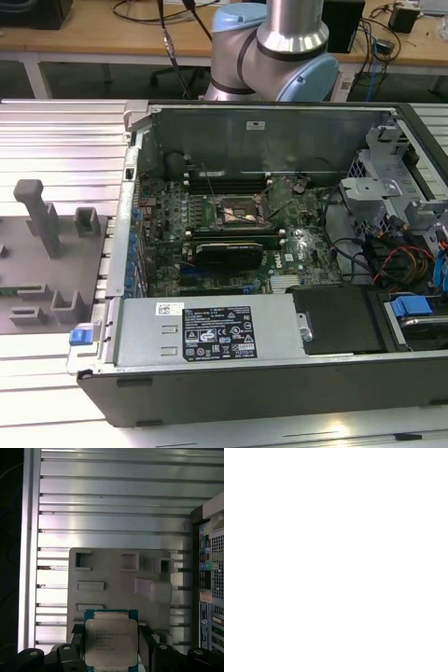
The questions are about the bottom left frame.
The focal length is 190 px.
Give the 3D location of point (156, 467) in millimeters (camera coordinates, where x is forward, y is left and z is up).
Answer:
(419, -99, 207)

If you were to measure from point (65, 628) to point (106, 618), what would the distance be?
0.899 ft

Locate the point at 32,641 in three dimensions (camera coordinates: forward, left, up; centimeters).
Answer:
(37.7, 16.8, -17.2)

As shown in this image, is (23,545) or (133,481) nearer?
(23,545)

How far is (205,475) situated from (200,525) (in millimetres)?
126

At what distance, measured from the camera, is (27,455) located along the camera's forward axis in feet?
1.293

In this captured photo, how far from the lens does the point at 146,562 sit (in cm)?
40.1

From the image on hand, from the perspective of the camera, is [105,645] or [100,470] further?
[100,470]

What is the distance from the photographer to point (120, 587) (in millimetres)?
392

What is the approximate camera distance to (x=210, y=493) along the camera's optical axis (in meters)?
0.426

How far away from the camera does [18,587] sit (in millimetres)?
1152

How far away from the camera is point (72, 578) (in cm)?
38.4

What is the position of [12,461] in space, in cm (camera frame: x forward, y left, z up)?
(119.6, 66.9, 66.0)

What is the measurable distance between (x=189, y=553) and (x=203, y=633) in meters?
0.170

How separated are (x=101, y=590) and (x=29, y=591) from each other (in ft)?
0.512

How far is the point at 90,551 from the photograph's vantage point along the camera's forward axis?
13.76 inches

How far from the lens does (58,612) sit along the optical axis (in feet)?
1.265

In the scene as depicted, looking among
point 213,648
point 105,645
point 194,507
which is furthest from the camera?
point 194,507

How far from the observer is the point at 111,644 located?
14.1 centimetres

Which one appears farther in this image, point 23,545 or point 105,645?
point 23,545

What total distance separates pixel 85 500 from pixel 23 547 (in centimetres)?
16.9

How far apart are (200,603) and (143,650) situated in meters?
0.313

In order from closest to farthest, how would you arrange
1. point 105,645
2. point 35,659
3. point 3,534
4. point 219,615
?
1. point 35,659
2. point 105,645
3. point 219,615
4. point 3,534
